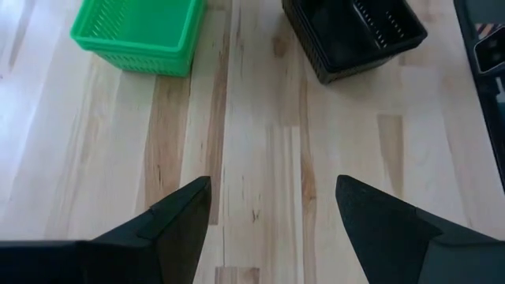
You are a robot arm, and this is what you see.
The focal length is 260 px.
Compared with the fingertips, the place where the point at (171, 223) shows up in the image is lower.
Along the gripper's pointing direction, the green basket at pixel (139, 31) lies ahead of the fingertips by 26.7 centimetres.
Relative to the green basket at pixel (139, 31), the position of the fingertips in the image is lower.
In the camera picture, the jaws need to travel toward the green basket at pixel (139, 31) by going up.
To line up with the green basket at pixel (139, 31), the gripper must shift left.
